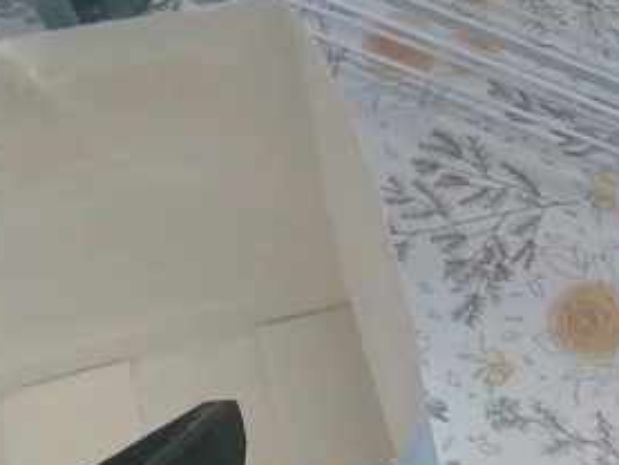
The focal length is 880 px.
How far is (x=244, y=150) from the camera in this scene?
0.849 feet

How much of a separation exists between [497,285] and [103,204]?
0.23 meters

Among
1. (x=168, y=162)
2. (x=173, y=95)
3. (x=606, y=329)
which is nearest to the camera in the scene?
(x=173, y=95)

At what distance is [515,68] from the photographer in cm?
47.4

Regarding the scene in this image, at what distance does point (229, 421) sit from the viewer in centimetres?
14.4

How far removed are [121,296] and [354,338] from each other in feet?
0.42

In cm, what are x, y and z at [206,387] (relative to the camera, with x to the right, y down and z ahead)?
(-5.1, 7.9, 45.1)

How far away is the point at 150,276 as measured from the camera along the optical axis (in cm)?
35.0

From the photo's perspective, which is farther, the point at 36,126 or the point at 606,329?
the point at 606,329

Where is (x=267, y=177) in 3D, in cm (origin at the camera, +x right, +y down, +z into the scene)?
(-1.2, -1.6, 27.9)

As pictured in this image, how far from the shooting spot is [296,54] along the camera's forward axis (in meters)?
0.22

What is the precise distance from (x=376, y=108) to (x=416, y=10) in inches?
2.43

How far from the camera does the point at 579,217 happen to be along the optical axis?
444 mm

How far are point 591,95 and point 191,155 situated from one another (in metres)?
0.28

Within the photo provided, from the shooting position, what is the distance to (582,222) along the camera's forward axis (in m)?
0.44

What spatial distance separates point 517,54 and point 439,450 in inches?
8.54

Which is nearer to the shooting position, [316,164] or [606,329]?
[316,164]

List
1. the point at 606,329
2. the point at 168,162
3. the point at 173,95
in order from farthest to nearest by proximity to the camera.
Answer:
the point at 606,329 → the point at 168,162 → the point at 173,95

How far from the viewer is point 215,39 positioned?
0.21 metres

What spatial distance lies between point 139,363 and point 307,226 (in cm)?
17.3

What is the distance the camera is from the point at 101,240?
0.31 m

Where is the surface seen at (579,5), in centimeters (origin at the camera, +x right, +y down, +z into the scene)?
(14.9, -12.5, 47.9)
